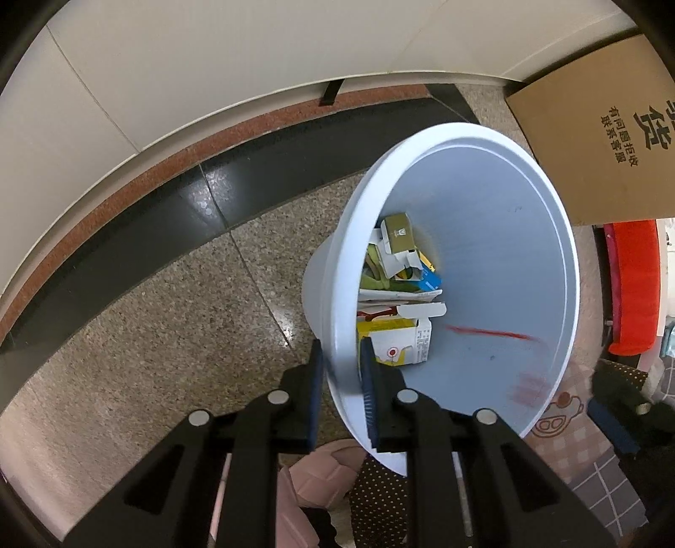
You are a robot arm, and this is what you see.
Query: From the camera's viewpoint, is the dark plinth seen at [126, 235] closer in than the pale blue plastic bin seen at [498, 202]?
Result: nope
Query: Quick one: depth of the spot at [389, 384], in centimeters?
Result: Its depth is about 8.7cm.
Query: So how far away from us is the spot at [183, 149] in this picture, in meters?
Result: Depth: 0.272m.
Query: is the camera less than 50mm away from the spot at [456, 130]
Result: nope
